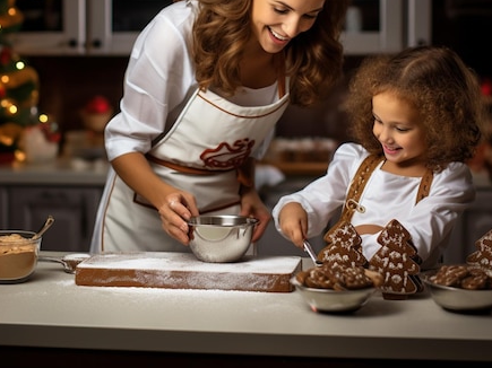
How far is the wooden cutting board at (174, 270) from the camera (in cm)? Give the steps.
Edge pixels: (75, 267), (294, 274)
Actual size ~ 37.0 cm
Size in pixels = sqrt((294 - 75)**2 + (274 - 267)**2) = 219 px
Focal length ~ 890 px
Distance from the camera = focal length * actual size / size in pixels = 890 * 37.0 / 219 = 150.4 cm
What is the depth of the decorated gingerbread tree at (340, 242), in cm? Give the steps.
Edge pixels: (318, 259), (367, 260)
Actual size ~ 8.3 cm
Size in pixels = sqrt((367 - 318)**2 + (260 - 259)**2) = 49 px
Distance from the camera = focal length * actual size / size in pixels = 890 * 8.3 / 49 = 150.8 cm
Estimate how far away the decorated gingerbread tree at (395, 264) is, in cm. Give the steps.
Edge pixels: (387, 223), (419, 292)
Actual size ~ 12.5 cm
Size in pixels = sqrt((419 - 387)**2 + (292 - 223)**2) = 76 px
Distance from the camera = focal length * actual size / size in pixels = 890 * 12.5 / 76 = 146.4 cm
